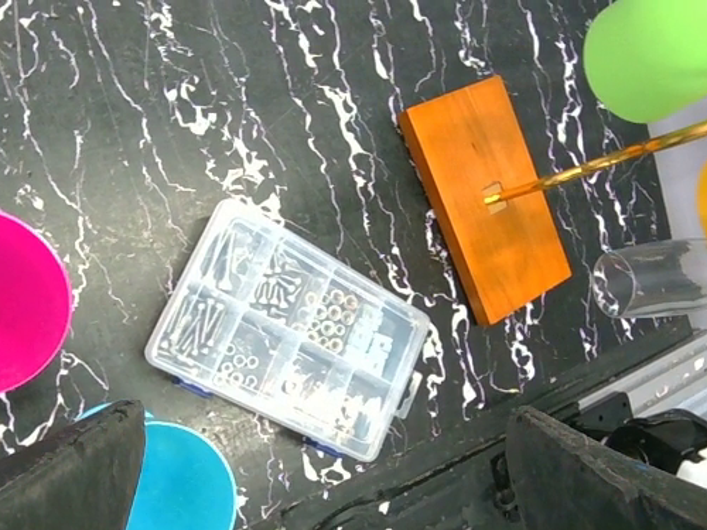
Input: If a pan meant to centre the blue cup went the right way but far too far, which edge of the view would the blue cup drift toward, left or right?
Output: Right
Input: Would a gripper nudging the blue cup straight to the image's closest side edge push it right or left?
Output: Left
